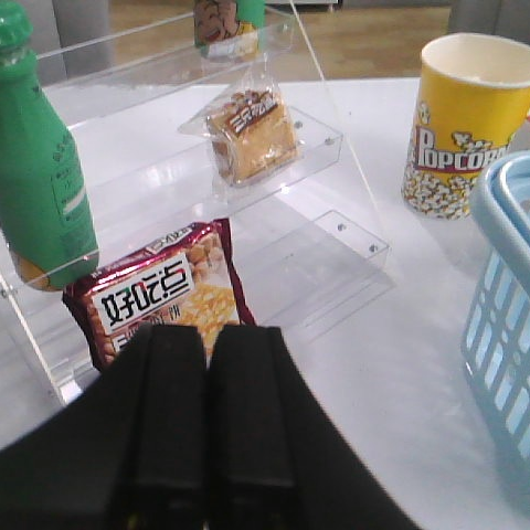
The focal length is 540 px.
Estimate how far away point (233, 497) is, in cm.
7.0
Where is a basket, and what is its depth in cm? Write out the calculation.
Location: (512, 339)
Edges: (512, 155), (512, 457)
Size in the image = 457 − 155 = 302 px
True size ≈ 22.0 cm
Depth = focal length × true size / size in the image = 540 × 22.0 / 302 = 39.3 cm
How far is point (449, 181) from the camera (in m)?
0.583
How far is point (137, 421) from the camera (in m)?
0.080
